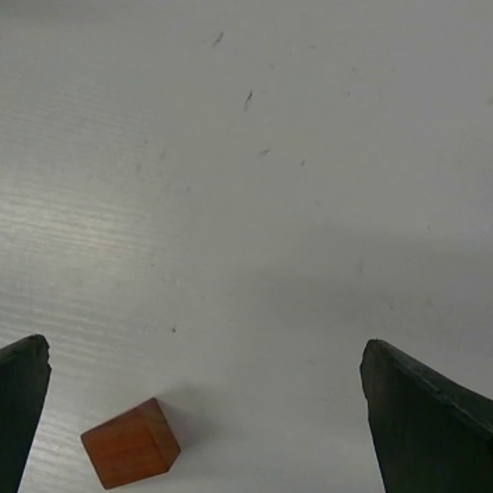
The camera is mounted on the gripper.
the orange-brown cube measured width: 42 millimetres
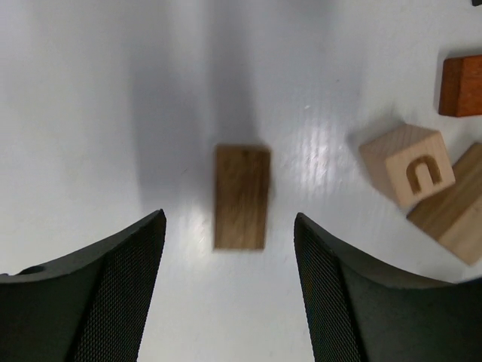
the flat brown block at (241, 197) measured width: 28 millimetres
